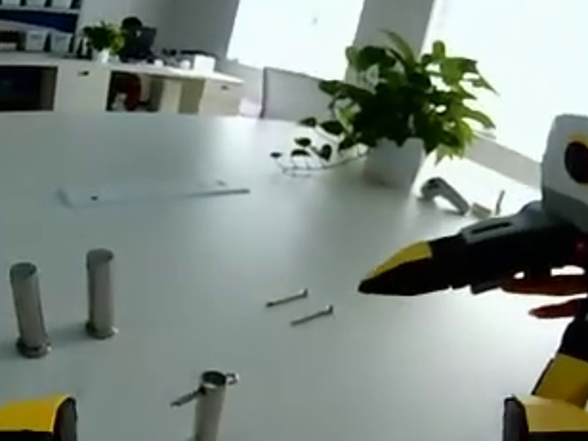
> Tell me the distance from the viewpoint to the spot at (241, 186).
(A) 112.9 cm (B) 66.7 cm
(B) 66.7 cm
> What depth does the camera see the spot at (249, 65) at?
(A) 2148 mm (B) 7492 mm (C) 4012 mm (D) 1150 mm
(C) 4012 mm
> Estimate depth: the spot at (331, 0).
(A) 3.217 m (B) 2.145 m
(A) 3.217 m
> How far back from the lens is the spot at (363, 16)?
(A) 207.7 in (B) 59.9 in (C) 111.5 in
(C) 111.5 in
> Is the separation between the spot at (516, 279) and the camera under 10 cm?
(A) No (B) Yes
(A) No
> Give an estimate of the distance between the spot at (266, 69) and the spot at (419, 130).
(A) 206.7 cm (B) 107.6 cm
(B) 107.6 cm
